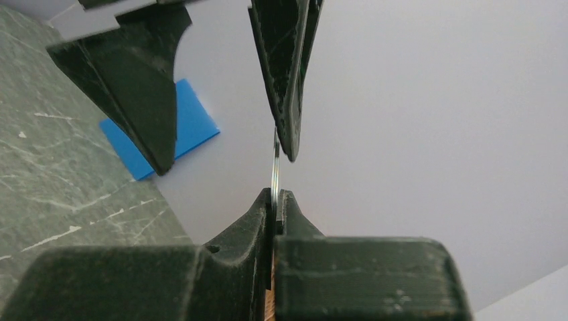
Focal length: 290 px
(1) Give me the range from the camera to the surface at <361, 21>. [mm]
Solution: 720 millimeters.
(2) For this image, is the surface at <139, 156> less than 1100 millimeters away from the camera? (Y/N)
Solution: Y.
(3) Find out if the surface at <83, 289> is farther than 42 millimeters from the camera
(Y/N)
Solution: N.
